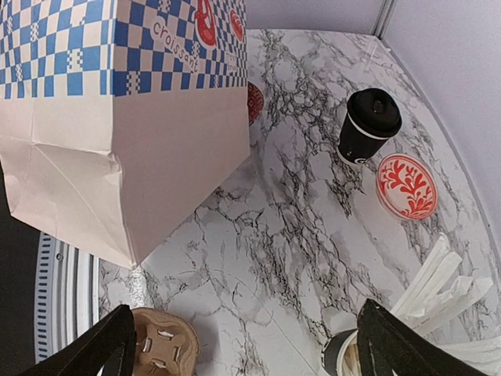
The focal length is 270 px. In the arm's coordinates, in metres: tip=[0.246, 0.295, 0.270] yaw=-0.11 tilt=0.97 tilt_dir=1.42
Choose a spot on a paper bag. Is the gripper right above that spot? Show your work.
Paper bag: at (124, 121)
Where the gripper would land: (235, 324)
Offset right in the image ≈ -0.059 m
Offset up in the image ≈ 0.085 m
Image right, in the arm's axes = (cos(yaw), sin(yaw)) = (cos(-0.11), sin(-0.11)) = (0.994, -0.110)
Image up, in the arm's axes = (-sin(yaw), cos(yaw)) = (0.110, 0.994)
Move = offset right · image right + offset up · image up = -0.059 · (0.994, -0.110) + 0.085 · (0.110, 0.994) = (-0.049, 0.091) m
Goal = tip + move = (0.246, 0.295) + (-0.049, 0.091) = (0.197, 0.386) m
Length of the move = √((-0.049)² + 0.091²) = 0.103 m
Lined up (within 0.02 m)? 0.103 ≥ 0.02, so no
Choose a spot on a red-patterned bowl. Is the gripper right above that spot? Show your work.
Red-patterned bowl: at (408, 193)
Where the gripper would land: (235, 324)
Offset right in the image ≈ 0.291 m
Offset up in the image ≈ 0.182 m
Image right, in the arm's axes = (cos(yaw), sin(yaw)) = (cos(-0.11), sin(-0.11)) = (0.994, -0.110)
Image up, in the arm's axes = (-sin(yaw), cos(yaw)) = (0.110, 0.994)
Move = offset right · image right + offset up · image up = 0.291 · (0.994, -0.110) + 0.182 · (0.110, 0.994) = (0.309, 0.149) m
Goal = tip + move = (0.246, 0.295) + (0.309, 0.149) = (0.555, 0.444) m
Length of the move = √(0.309² + 0.149²) = 0.343 m
Lined up (within 0.02 m)? 0.343 ≥ 0.02, so no
